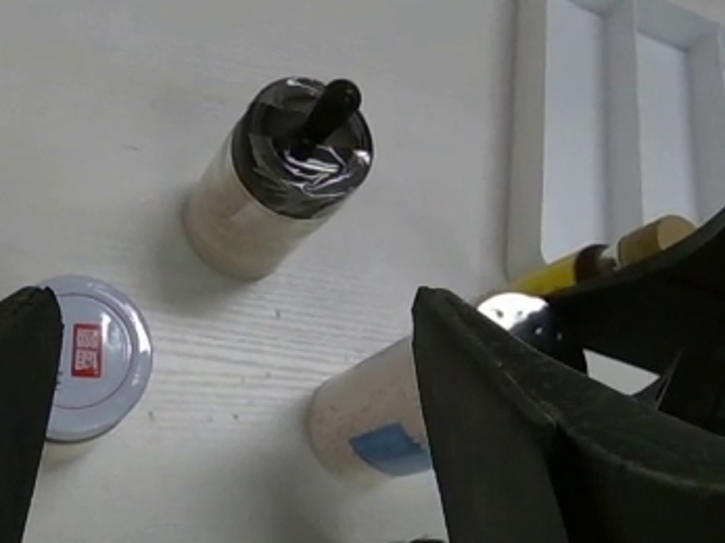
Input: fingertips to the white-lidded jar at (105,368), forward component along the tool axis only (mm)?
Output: Moving straight along its axis, the tool tip reaches the level of the white-lidded jar at (105,368) after 68 mm.
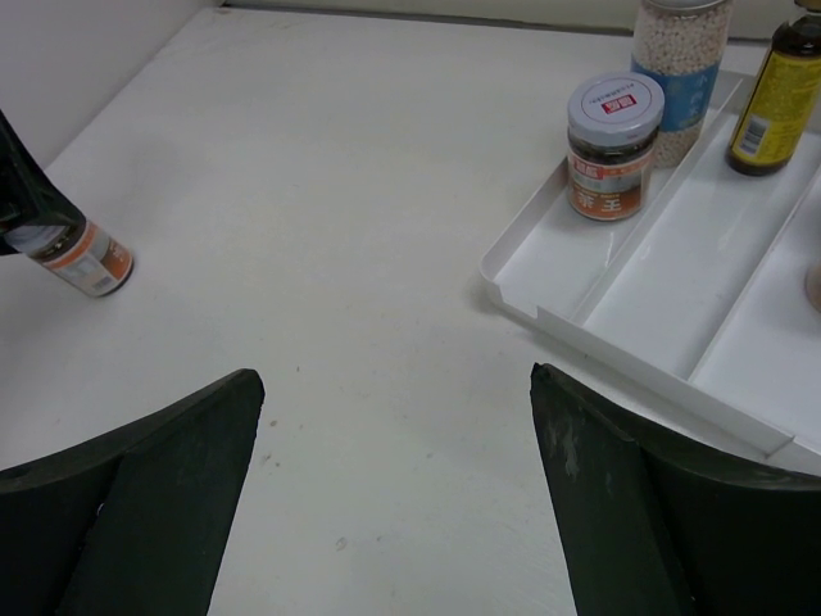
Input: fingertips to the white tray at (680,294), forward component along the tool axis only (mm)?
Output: Moving straight along its axis, the tool tip reaches the level of the white tray at (680,294) after 159 mm.
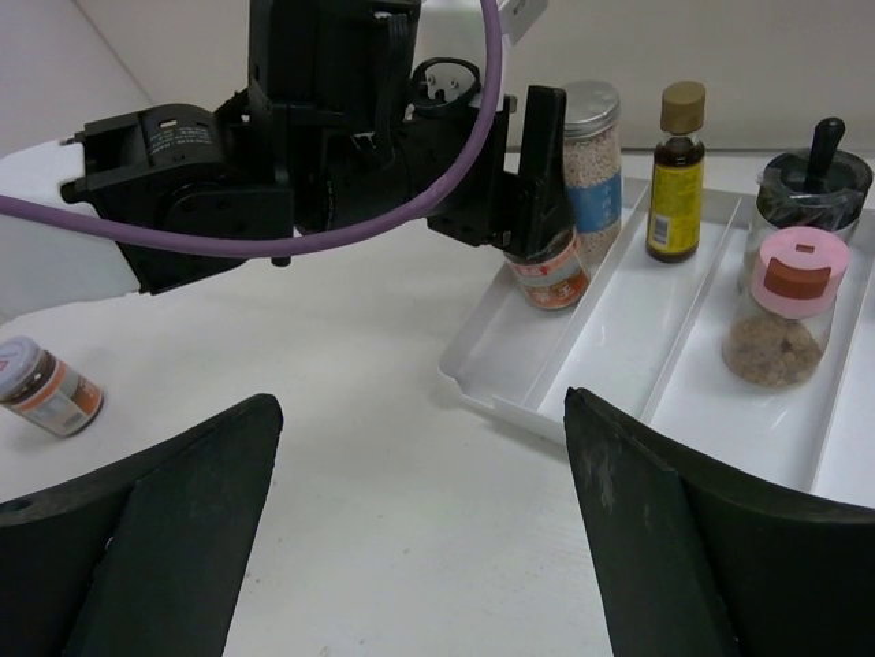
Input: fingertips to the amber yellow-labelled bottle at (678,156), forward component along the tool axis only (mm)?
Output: Moving straight along its axis, the tool tip reaches the level of the amber yellow-labelled bottle at (678,156) after 274 mm.
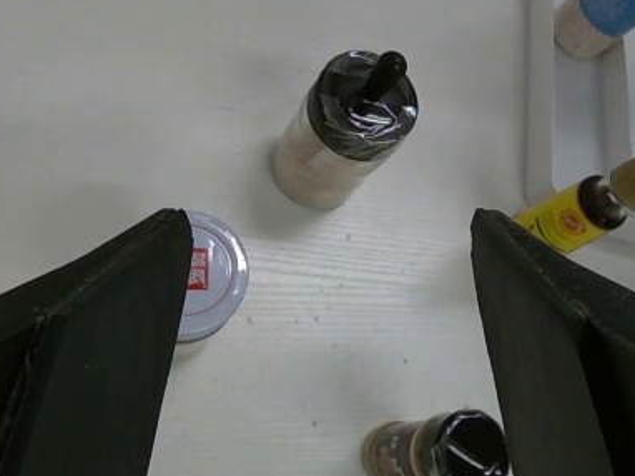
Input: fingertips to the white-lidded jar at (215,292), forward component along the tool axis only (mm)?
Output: Moving straight along its axis, the tool tip reaches the level of the white-lidded jar at (215,292) after 62 mm.
